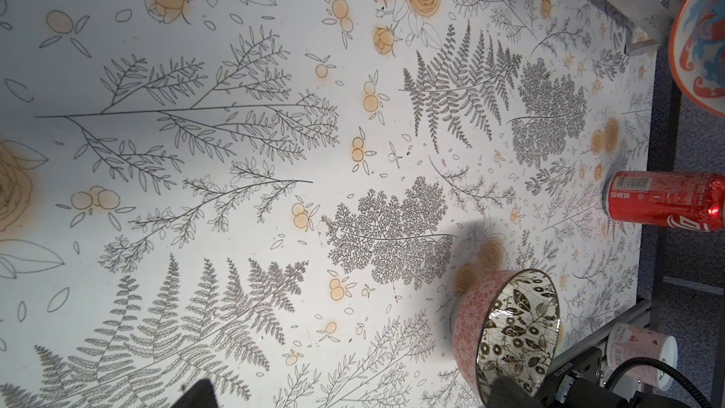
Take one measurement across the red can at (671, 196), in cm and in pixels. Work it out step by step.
Actual size ≈ 6.2 cm
Edges: (668, 226), (674, 172)
Apparent size = sqrt((674 - 668)^2 + (226 - 172)^2) = 54 px
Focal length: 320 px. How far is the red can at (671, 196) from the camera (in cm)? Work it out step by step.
Distance from the camera = focal length * actual size / apparent size = 320 * 6.2 / 54 = 36.7 cm
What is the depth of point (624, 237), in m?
0.50
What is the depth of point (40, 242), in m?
0.15
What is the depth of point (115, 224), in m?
0.17
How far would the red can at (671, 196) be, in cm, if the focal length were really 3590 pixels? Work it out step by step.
Distance from the camera = focal length * actual size / apparent size = 3590 * 6.2 / 54 = 412.2 cm
